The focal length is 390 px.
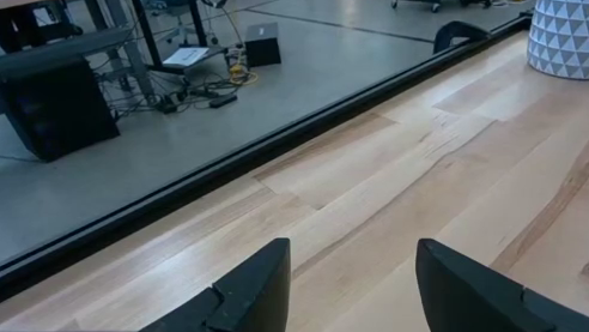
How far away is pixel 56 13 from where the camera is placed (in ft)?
8.42

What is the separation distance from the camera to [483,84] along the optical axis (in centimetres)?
48.5

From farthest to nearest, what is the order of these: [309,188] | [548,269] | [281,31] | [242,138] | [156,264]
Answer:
[281,31], [242,138], [309,188], [156,264], [548,269]

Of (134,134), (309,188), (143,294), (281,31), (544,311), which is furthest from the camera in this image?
(281,31)

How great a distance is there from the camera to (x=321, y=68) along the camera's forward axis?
3.04m

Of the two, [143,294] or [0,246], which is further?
[0,246]

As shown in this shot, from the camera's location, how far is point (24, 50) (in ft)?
7.36

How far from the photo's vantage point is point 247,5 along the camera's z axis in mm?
5086

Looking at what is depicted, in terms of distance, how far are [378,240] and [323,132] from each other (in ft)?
0.59

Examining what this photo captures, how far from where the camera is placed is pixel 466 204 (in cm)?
30.4

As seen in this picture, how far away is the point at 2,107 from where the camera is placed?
2263mm

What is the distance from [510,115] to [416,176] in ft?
0.52

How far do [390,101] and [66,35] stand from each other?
269.6cm

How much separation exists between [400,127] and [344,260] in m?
0.20

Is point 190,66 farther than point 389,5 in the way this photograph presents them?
No

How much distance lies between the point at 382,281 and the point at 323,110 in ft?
0.79

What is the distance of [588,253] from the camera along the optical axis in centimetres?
24.4

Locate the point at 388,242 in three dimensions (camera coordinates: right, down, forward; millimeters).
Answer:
(70, 57, 281)

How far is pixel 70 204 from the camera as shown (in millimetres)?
1969

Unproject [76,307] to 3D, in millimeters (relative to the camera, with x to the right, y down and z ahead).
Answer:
(-152, 98, 273)

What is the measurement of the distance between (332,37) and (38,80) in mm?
2393

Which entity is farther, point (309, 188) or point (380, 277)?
point (309, 188)

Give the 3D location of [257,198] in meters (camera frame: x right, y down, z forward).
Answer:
(-0.032, 0.029, 0.350)
